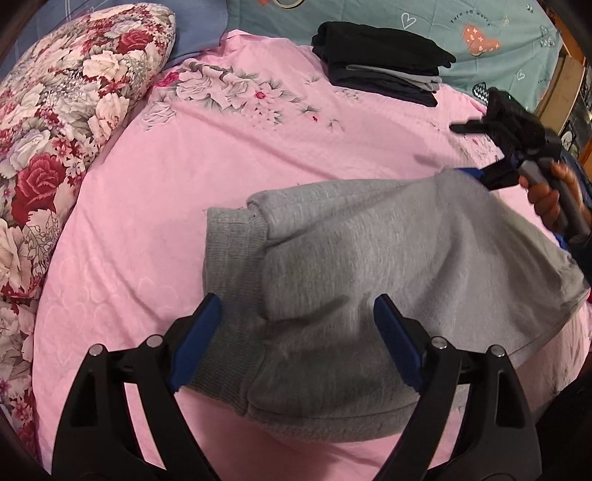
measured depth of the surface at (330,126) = 271 millimeters
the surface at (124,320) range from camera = 127 millimeters
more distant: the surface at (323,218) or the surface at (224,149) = The surface at (224,149)
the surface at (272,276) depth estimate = 113 millimeters
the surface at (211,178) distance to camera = 205 millimeters
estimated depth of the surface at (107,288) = 135 millimeters
